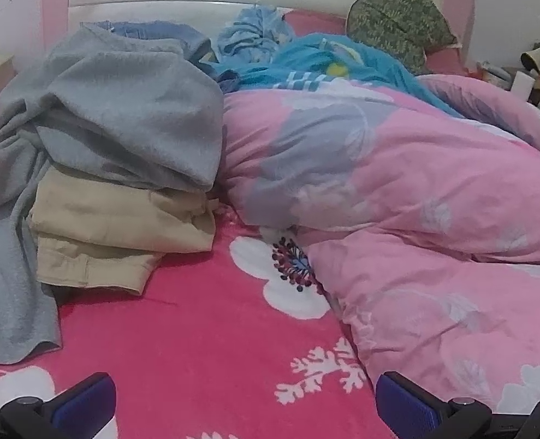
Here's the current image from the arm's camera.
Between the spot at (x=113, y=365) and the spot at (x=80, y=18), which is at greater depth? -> spot at (x=80, y=18)
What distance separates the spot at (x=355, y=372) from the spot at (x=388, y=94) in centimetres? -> 45.6
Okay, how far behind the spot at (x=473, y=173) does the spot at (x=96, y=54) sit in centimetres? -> 7.8
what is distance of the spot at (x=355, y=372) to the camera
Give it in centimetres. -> 47.0
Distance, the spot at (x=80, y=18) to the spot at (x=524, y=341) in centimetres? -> 147.0
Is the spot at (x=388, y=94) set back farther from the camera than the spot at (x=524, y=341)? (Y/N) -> Y.
